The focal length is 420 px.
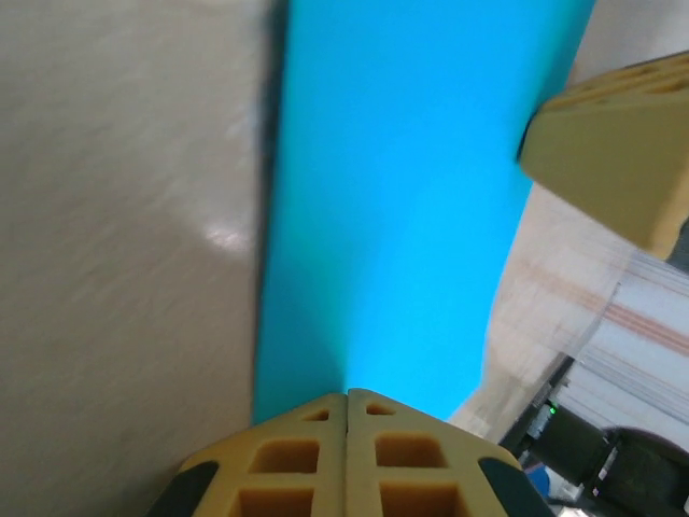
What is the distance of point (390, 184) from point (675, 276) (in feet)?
2.279

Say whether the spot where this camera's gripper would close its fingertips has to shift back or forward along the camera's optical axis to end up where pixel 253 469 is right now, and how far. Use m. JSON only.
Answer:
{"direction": "back", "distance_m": 0.028}

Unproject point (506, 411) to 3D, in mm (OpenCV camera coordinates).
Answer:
(131, 123, 328)

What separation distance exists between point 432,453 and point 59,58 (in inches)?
2.86

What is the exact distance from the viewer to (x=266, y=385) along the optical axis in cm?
7.3

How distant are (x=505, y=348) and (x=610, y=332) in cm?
58.5

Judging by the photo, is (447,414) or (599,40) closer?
(599,40)

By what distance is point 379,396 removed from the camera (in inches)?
3.36

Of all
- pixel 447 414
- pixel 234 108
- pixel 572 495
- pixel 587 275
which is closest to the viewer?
pixel 234 108

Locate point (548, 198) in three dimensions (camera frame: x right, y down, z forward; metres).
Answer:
(0.075, -0.020, 0.149)

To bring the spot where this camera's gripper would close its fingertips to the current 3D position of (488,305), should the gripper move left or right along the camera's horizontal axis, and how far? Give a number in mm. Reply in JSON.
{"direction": "right", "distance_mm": 52}

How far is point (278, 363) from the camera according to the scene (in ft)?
0.237

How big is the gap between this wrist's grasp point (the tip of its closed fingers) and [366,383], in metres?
0.011

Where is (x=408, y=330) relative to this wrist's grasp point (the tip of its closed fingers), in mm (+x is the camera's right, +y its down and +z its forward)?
(17, -15, 14)

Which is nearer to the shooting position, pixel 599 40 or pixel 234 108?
pixel 234 108

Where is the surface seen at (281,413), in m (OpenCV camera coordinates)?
(-0.011, 0.030, 0.080)

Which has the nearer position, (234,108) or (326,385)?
(234,108)

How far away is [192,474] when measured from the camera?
61 millimetres

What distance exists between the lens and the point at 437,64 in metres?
0.068

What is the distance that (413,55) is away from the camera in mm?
63

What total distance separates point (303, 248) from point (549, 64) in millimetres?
80

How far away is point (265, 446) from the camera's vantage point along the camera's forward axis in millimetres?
71

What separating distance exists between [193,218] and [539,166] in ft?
0.304

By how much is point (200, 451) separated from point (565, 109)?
0.354 ft

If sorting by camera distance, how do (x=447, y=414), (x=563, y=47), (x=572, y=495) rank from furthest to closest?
(x=572, y=495)
(x=447, y=414)
(x=563, y=47)

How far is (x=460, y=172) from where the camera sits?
0.299ft

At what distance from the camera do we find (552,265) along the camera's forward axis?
204 millimetres
